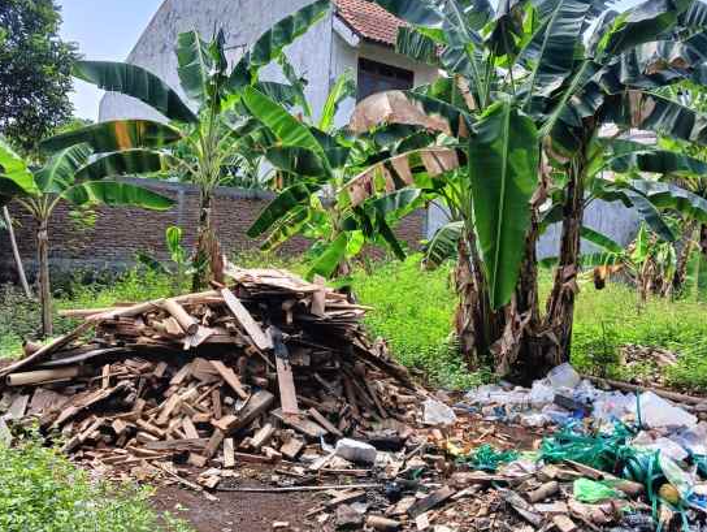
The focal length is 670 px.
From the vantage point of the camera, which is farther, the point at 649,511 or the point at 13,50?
the point at 13,50

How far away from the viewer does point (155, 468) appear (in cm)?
508

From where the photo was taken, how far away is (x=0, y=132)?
12098mm

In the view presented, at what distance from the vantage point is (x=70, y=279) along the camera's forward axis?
38.8 ft

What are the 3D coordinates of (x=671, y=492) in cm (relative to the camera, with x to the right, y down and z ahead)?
(184, 130, 392)

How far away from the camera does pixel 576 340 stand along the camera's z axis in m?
8.64

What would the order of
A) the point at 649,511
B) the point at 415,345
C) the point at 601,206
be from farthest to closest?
the point at 601,206 → the point at 415,345 → the point at 649,511

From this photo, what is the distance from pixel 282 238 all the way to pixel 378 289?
97.8 inches

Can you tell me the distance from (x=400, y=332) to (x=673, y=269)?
20.6 ft

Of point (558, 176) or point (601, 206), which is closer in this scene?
point (558, 176)

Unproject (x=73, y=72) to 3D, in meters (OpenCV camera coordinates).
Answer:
(-3.20, -2.22, 7.55)

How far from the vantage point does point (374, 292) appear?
10.7 m

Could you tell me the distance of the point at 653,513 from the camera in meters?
3.82

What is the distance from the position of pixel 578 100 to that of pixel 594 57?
536 mm

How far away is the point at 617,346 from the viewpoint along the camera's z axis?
28.3ft

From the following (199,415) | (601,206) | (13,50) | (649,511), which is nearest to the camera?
(649,511)

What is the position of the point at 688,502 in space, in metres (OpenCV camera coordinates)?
(1.93, 1.36, 3.92)

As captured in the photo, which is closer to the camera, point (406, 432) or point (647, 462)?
point (647, 462)

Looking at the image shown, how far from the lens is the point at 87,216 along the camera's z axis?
39.3 feet

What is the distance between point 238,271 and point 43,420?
224 centimetres

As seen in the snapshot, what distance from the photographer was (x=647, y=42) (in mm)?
6255

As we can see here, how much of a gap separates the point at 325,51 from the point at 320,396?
11133 millimetres

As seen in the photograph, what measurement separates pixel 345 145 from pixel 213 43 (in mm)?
1991
